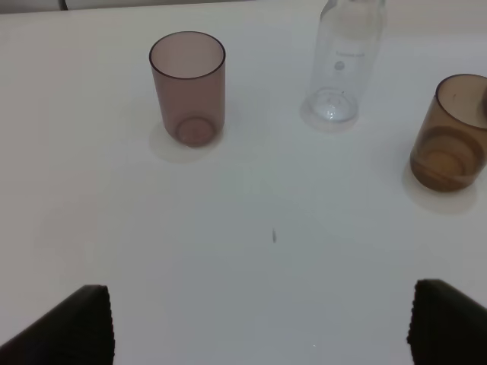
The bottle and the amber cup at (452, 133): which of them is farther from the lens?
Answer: the bottle
